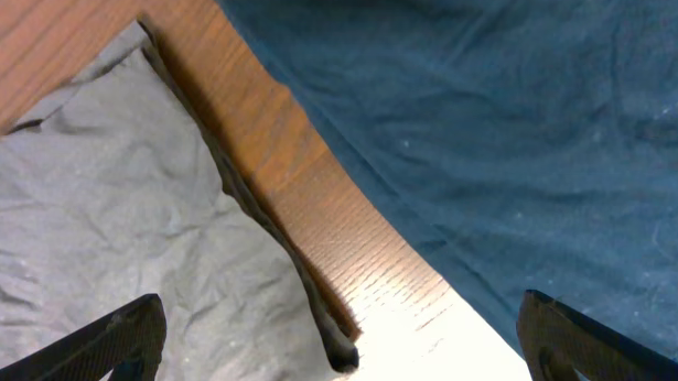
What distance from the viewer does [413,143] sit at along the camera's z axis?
23.7 cm

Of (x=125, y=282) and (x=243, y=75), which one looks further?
(x=125, y=282)

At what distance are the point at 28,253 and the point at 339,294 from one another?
0.29 meters

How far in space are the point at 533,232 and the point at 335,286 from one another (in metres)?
0.14

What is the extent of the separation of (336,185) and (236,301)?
0.13m

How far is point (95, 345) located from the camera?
71mm

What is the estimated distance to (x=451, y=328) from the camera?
0.850 ft

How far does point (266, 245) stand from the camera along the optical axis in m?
0.28

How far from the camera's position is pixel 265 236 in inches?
10.79

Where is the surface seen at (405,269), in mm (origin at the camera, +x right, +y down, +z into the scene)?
(48, 57, 258)

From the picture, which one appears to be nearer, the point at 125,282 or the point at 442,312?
the point at 442,312

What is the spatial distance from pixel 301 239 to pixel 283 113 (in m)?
0.09

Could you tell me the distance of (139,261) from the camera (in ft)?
0.99

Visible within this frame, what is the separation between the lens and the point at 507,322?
0.24 meters

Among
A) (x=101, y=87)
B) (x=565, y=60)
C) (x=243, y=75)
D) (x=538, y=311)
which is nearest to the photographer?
(x=538, y=311)

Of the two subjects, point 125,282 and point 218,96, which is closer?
point 218,96

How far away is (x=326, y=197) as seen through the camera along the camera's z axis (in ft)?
0.85

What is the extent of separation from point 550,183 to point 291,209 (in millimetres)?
175

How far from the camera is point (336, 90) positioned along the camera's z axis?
24.1 cm

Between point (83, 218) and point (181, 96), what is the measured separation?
0.15 m

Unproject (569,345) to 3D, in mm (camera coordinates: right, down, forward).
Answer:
(48, 32, 73)

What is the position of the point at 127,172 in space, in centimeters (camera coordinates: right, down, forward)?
(-17.2, -1.5, 28.9)

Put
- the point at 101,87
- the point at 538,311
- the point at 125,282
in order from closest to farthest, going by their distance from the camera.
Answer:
the point at 538,311 → the point at 101,87 → the point at 125,282
